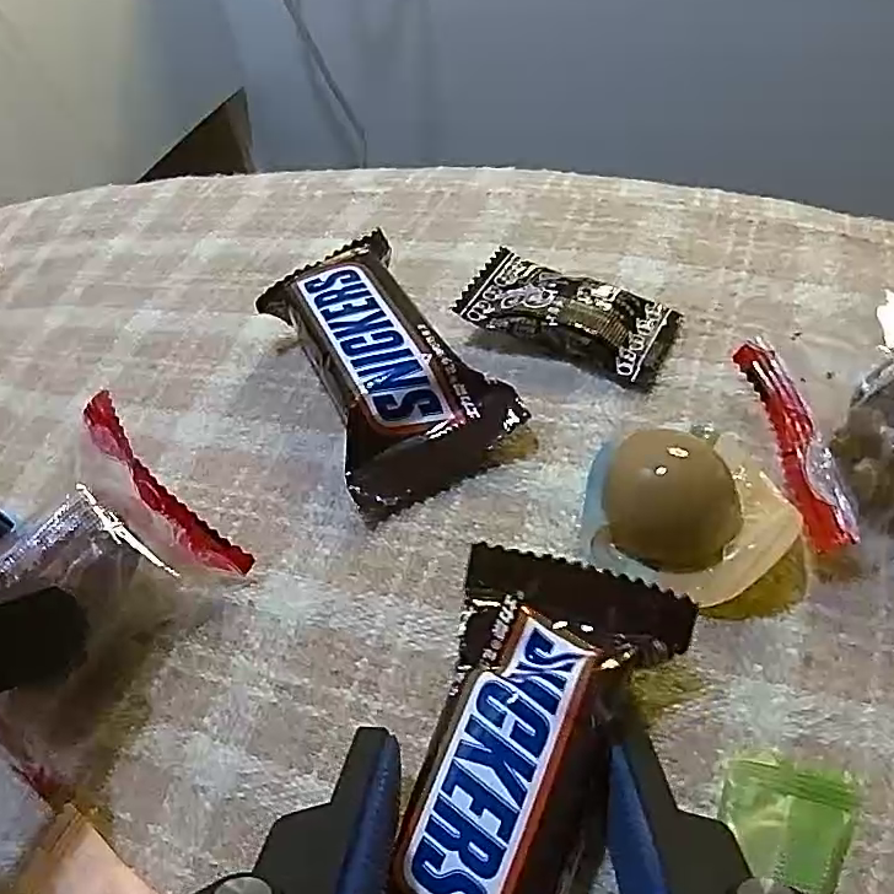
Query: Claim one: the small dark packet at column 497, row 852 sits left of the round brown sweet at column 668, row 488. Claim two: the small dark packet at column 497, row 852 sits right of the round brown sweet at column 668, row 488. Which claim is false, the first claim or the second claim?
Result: The second claim
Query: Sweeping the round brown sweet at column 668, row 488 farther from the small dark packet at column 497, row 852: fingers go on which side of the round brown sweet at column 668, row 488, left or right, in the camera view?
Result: Left
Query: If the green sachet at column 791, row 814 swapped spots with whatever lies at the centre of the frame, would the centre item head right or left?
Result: Right
